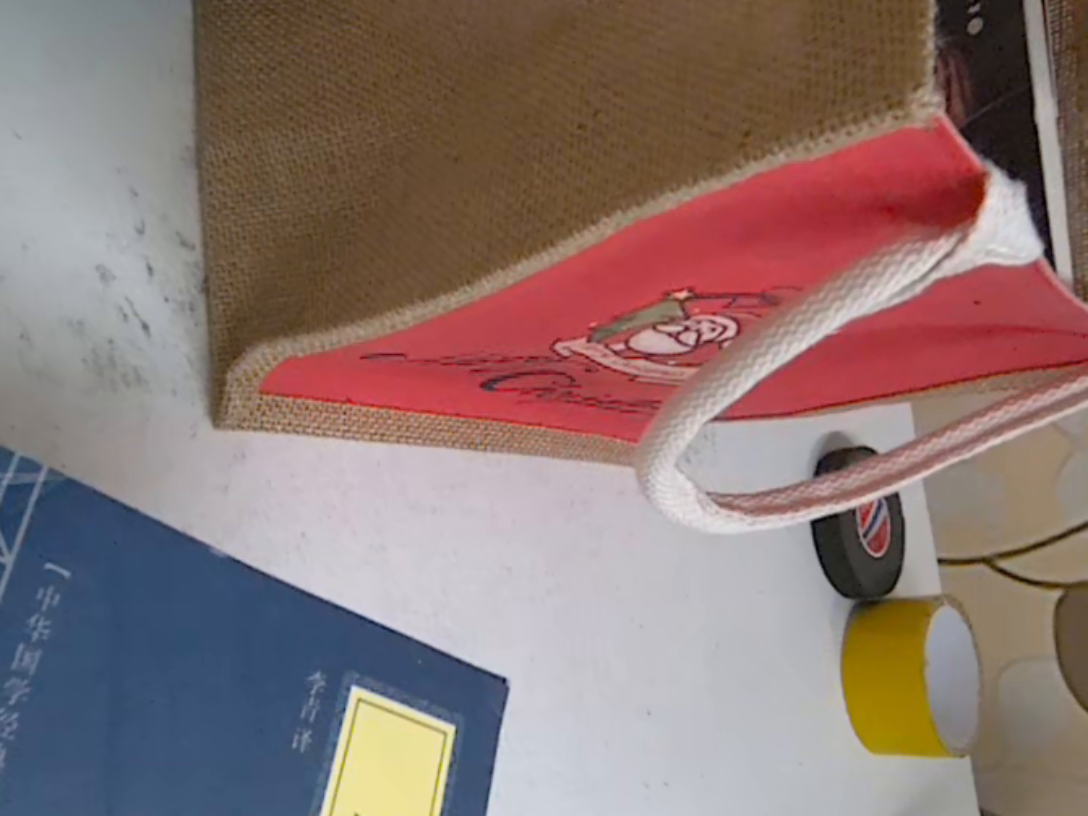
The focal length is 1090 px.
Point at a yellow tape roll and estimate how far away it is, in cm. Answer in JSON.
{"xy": [907, 665], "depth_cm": 62.2}
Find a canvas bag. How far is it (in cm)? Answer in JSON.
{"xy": [594, 192], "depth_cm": 27.0}
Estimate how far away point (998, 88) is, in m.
0.386
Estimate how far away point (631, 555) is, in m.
0.521
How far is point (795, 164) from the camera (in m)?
0.238
